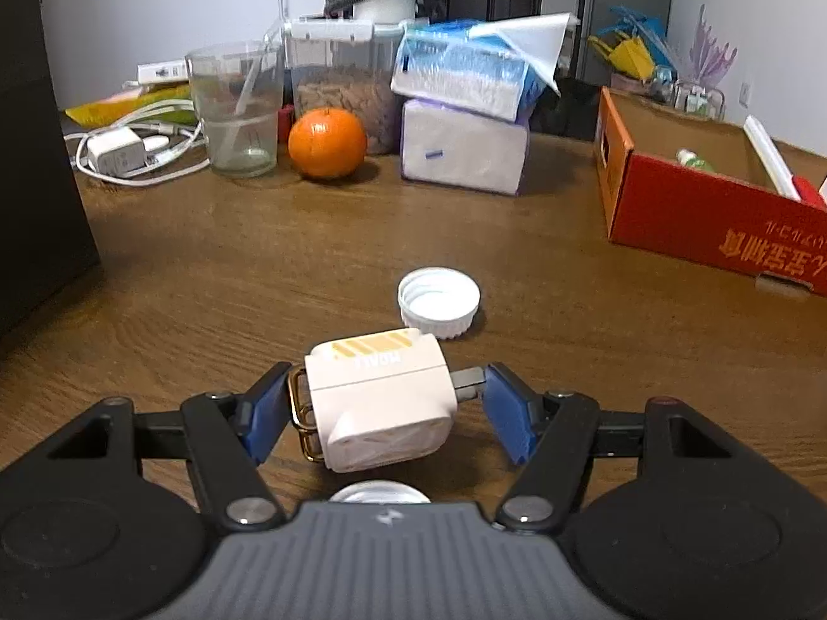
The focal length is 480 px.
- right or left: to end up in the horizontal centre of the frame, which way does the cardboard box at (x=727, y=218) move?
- Left
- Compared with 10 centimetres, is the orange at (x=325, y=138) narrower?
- Yes
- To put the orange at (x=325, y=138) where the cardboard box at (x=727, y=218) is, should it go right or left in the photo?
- Right
